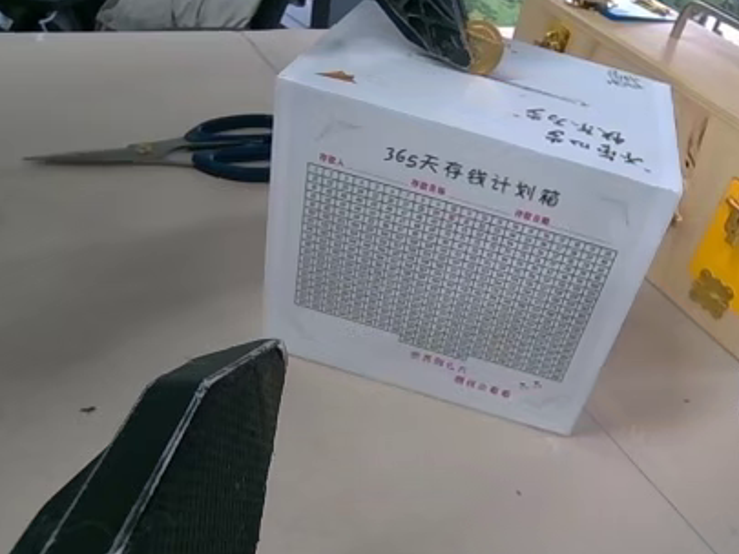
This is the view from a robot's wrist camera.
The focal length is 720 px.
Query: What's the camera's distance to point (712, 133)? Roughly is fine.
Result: About 40 centimeters
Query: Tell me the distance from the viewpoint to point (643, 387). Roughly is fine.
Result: About 39 centimeters
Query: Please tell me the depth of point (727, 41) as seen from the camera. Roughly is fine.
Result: About 49 centimeters
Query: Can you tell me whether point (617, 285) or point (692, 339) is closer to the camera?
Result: Point (617, 285)
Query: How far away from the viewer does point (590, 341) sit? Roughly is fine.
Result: About 31 centimeters
